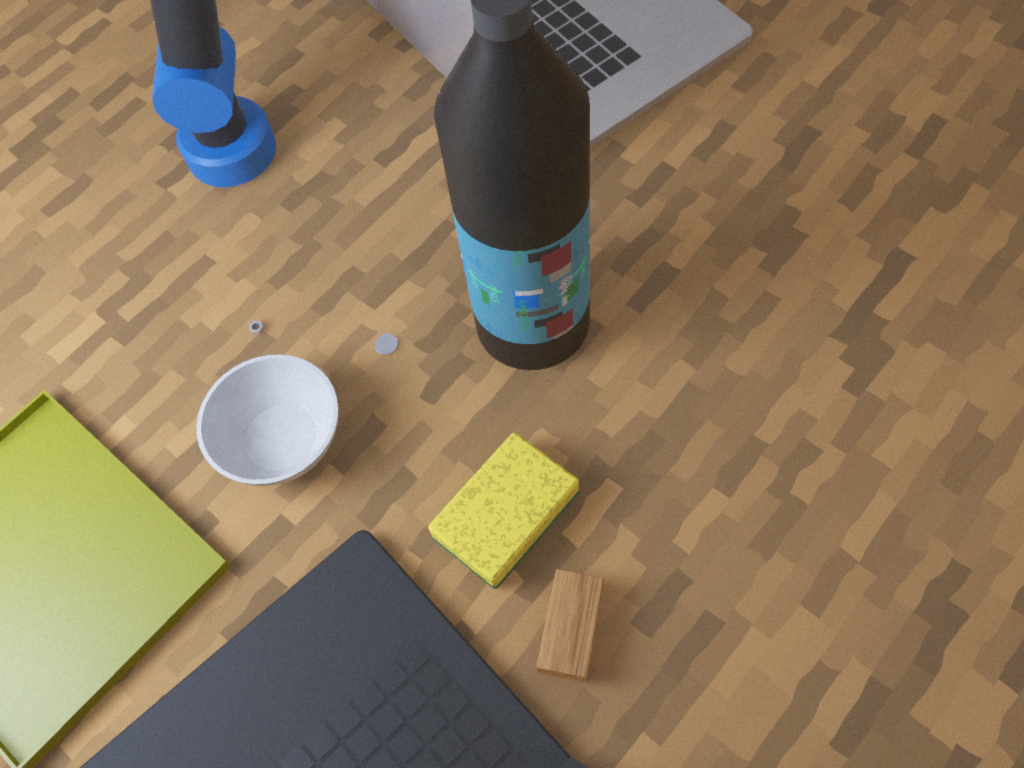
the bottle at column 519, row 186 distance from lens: 0.55 m
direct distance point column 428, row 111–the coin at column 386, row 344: 0.24 m
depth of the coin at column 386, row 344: 0.76 m
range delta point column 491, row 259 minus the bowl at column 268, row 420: -0.11 m
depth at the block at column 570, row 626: 0.64 m
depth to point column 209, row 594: 0.68 m
